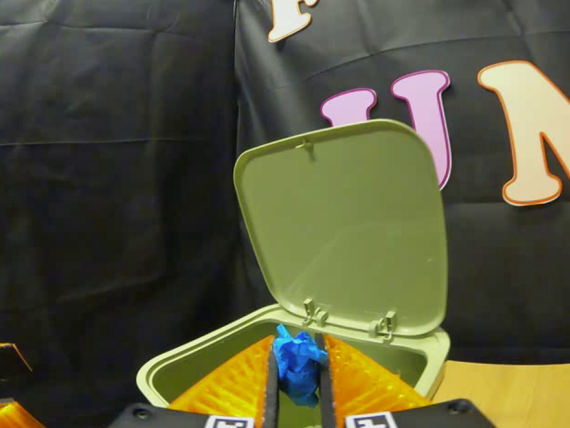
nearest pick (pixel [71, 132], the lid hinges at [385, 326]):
lid hinges at [385, 326]
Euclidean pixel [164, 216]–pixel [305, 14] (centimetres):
81.1
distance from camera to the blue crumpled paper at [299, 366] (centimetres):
11.0
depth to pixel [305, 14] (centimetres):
72.7
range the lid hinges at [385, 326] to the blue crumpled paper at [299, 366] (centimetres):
12.5
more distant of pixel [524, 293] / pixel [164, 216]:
pixel [164, 216]
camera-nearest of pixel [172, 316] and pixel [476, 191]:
pixel [476, 191]
